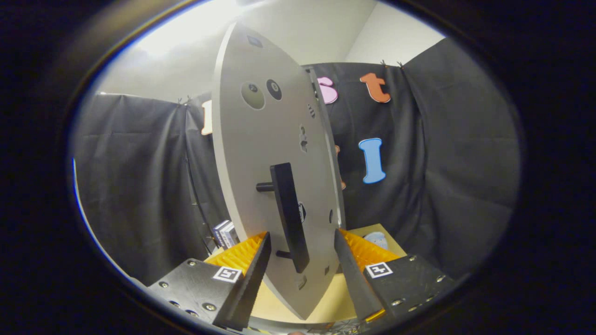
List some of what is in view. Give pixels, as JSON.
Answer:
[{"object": "cabinet door", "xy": [260, 153]}]

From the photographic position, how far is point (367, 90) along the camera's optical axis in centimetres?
86.4

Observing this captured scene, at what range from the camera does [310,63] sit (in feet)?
3.012

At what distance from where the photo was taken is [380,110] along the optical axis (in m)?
0.872

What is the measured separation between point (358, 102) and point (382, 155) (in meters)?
0.447

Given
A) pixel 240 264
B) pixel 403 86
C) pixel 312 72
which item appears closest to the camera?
pixel 240 264

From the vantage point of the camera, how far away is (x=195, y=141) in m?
0.883

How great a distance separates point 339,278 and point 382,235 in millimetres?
383

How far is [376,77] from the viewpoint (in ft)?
2.729

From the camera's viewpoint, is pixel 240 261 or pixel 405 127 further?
pixel 405 127

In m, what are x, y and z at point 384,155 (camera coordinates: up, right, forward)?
(0.138, 0.554, 0.908)

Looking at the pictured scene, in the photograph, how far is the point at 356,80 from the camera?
86.8 centimetres

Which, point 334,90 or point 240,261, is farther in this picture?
point 334,90

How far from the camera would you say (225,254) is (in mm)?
94

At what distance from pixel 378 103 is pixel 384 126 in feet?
0.659

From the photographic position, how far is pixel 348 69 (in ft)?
2.841

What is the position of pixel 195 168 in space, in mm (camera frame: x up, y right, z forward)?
(44, -746, 888)

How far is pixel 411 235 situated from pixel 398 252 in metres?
0.527
